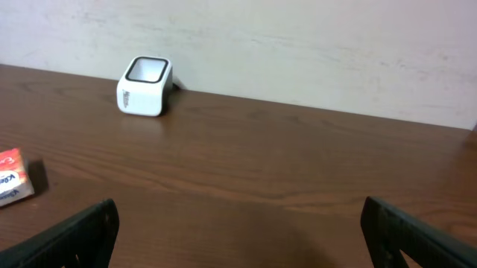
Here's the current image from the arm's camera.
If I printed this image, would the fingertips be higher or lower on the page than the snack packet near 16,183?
lower
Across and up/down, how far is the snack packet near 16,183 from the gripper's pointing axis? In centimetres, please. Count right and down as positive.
-24.5, 9.0
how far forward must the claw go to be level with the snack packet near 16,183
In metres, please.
0.145
